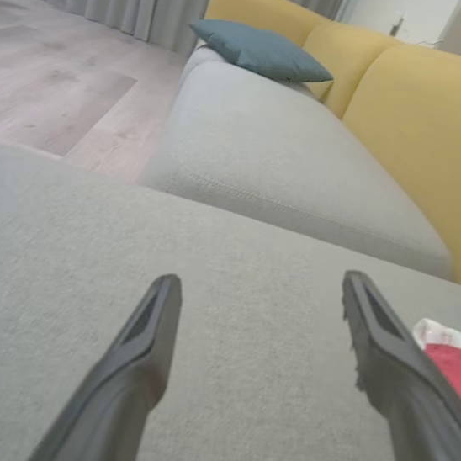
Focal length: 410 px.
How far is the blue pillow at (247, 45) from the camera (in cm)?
174.3
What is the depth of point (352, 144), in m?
1.130
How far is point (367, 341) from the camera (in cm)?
8.3
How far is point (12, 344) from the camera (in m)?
0.215
